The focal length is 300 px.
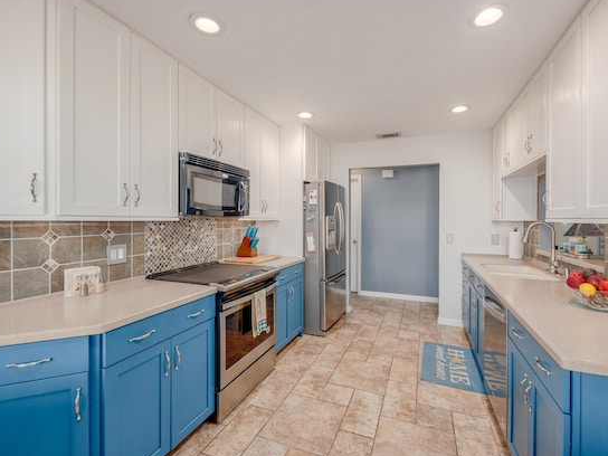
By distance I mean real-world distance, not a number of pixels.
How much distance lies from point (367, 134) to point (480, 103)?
4.30 feet

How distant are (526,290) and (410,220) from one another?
292 centimetres

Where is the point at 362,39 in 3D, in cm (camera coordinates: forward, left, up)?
(178, -35, 114)

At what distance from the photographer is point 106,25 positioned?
1592mm

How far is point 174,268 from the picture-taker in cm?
242

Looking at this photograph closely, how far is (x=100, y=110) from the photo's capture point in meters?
1.58

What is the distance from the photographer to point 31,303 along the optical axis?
149 cm

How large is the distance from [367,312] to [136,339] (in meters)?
3.38

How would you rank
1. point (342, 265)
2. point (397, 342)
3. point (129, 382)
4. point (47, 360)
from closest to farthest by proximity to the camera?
point (47, 360)
point (129, 382)
point (397, 342)
point (342, 265)

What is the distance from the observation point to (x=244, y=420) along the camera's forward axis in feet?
6.52

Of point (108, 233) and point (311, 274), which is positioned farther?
point (311, 274)

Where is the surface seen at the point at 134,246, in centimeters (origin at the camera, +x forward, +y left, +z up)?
(210, 121, -13)

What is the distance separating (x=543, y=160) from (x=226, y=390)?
2727 mm

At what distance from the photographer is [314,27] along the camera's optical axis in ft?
5.49

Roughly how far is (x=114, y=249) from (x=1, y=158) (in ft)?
2.74

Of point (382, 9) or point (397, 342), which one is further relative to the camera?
point (397, 342)

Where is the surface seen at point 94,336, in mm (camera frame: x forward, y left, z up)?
(1240, 877, -455)

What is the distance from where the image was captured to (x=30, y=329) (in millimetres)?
1162

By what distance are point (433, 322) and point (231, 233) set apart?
2.76 m

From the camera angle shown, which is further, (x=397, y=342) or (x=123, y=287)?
(x=397, y=342)

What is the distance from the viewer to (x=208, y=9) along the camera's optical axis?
155 cm

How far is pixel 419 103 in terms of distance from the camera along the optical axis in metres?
2.73

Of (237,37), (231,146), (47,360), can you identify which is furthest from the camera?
(231,146)
